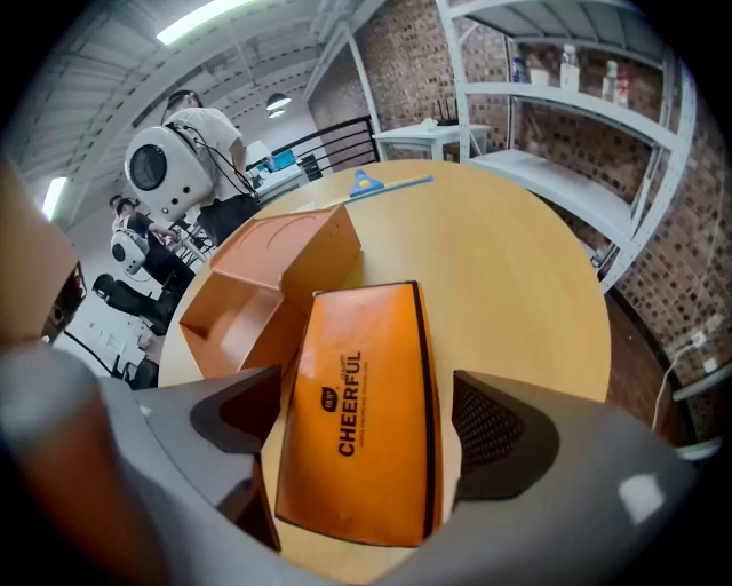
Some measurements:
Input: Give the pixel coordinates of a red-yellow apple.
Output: No red-yellow apple visible
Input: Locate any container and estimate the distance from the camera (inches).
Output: x=246, y=299, 10.5 inches
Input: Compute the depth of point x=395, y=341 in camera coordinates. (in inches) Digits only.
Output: 3.5
